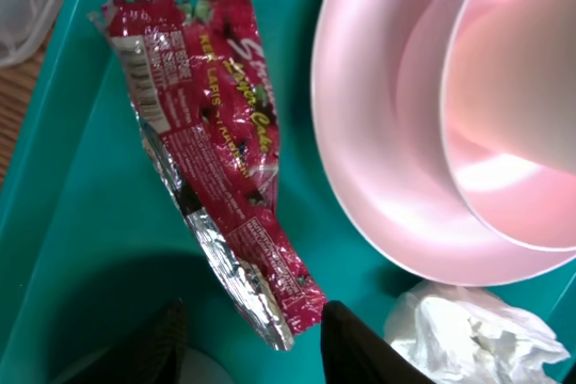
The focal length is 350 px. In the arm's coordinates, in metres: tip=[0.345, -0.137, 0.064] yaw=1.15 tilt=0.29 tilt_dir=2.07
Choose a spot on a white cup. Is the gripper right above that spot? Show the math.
White cup: at (522, 91)
Going straight down, the gripper lands at: (237, 267)
Error right in the picture ≈ 0.085 m
Error up in the picture ≈ 0.062 m
Picture right, in the arm's axes = (cos(yaw), sin(yaw)) = (cos(1.15), sin(1.15)) = (0.408, 0.913)
Picture up, in the arm's axes = (-sin(yaw), cos(yaw)) = (-0.913, 0.408)
Move = error right × picture right + error up × picture up = 0.085 × (0.408, 0.913) + 0.062 × (-0.913, 0.408) = (-0.022, 0.103) m
New position = tip + move = (0.345, -0.137) + (-0.022, 0.103) = (0.323, -0.034) m
Length of the move = √((-0.022)² + 0.103²) = 0.105 m
Lined up (within 0.02 m)? 0.105 ≥ 0.02, so no
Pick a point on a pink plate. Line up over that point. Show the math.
Pink plate: at (384, 160)
Going straight down, the gripper lands at: (237, 267)
Error right in the picture ≈ 0.069 m
Error up in the picture ≈ 0.035 m
Picture right, in the arm's axes = (cos(yaw), sin(yaw)) = (cos(1.15), sin(1.15)) = (0.408, 0.913)
Picture up, in the arm's axes = (-sin(yaw), cos(yaw)) = (-0.913, 0.408)
Move = error right × picture right + error up × picture up = 0.069 × (0.408, 0.913) + 0.035 × (-0.913, 0.408) = (-0.004, 0.077) m
New position = tip + move = (0.345, -0.137) + (-0.004, 0.077) = (0.341, -0.060) m
Length of the move = √((-0.004)² + 0.077²) = 0.077 m
Lined up before moving (within 0.02 m)? 0.077 ≥ 0.02, so no
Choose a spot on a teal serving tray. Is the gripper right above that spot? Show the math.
Teal serving tray: at (90, 257)
Going straight down, the gripper lands at: (237, 267)
Error right in the picture ≈ -0.061 m
Error up in the picture ≈ -0.009 m (as if seen from straight overhead; perspective puts the point's pixel above the landing spot)
Picture right, in the arm's axes = (cos(yaw), sin(yaw)) = (cos(1.15), sin(1.15)) = (0.408, 0.913)
Picture up, in the arm's axes = (-sin(yaw), cos(yaw)) = (-0.913, 0.408)
Move = error right × picture right + error up × picture up = -0.061 × (0.408, 0.913) + (-0.009) × (-0.913, 0.408) = (-0.017, -0.059) m
New position = tip + move = (0.345, -0.137) + (-0.017, -0.059) = (0.328, -0.196) m
Length of the move = √((-0.017)² + (-0.059)²) = 0.061 m
Lined up (within 0.02 m)? 0.061 ≥ 0.02, so no
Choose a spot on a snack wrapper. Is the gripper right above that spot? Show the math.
Snack wrapper: at (187, 48)
Going straight down, the gripper lands at: (237, 267)
Error right in the picture ≈ -0.016 m
Error up in the picture ≈ 0.076 m
Picture right, in the arm's axes = (cos(yaw), sin(yaw)) = (cos(1.15), sin(1.15)) = (0.408, 0.913)
Picture up, in the arm's axes = (-sin(yaw), cos(yaw)) = (-0.913, 0.408)
Move = error right × picture right + error up × picture up = -0.016 × (0.408, 0.913) + 0.076 × (-0.913, 0.408) = (-0.076, 0.016) m
New position = tip + move = (0.345, -0.137) + (-0.076, 0.016) = (0.269, -0.121) m
Length of the move = √((-0.076)² + 0.016²) = 0.078 m
Lined up (within 0.02 m)? 0.078 ≥ 0.02, so no
